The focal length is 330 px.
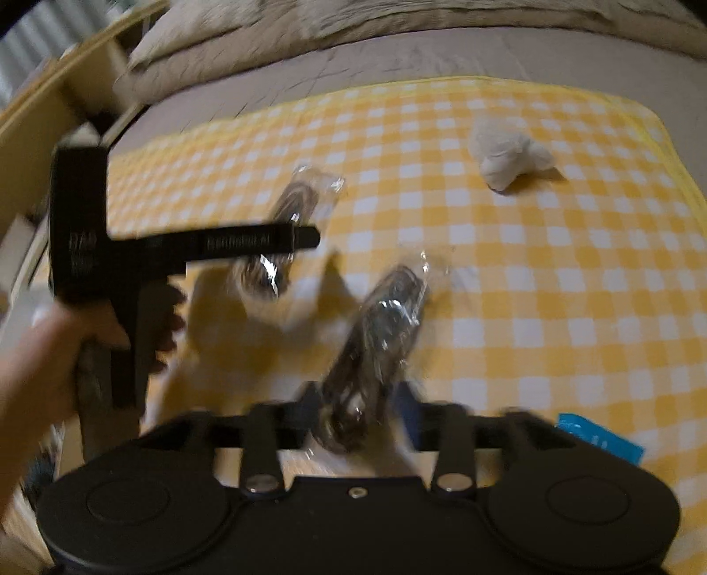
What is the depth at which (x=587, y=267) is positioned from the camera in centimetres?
19.4

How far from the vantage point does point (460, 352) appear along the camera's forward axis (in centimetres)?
19.1

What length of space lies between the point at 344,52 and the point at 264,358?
584 millimetres

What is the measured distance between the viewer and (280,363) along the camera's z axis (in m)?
0.219

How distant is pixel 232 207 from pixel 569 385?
0.346m

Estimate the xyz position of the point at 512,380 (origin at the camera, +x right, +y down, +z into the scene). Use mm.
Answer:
(88, 42, 174)

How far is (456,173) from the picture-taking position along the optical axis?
26.2cm

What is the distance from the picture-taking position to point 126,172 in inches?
17.94

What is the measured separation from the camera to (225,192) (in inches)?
13.55

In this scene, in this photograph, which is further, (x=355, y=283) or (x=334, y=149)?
(x=334, y=149)

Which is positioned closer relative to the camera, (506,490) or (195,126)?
(506,490)

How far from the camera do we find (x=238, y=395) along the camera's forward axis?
0.215m

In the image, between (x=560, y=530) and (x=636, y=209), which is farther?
(x=636, y=209)

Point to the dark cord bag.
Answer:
(380,327)

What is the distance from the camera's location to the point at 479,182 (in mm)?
250

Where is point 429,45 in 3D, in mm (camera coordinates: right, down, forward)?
(116, -452, 426)

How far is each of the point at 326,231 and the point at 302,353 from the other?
105mm

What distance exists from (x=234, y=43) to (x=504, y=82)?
61.3cm
